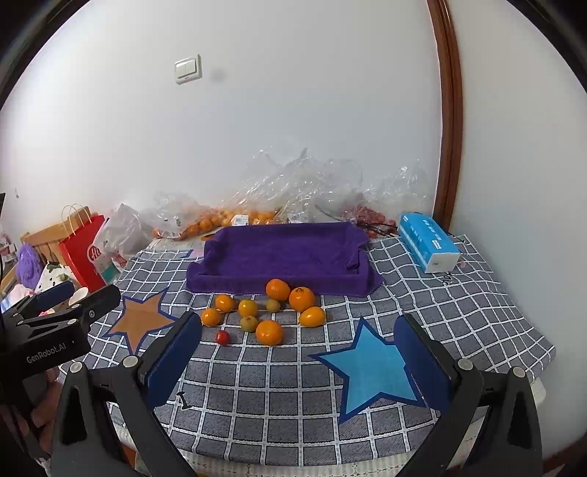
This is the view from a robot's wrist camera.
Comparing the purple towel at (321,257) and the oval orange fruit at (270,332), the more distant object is the purple towel.
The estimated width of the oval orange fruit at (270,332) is 4 cm.
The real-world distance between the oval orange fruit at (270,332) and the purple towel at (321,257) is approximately 23 cm.
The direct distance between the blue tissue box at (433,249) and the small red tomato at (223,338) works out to 41 cm.
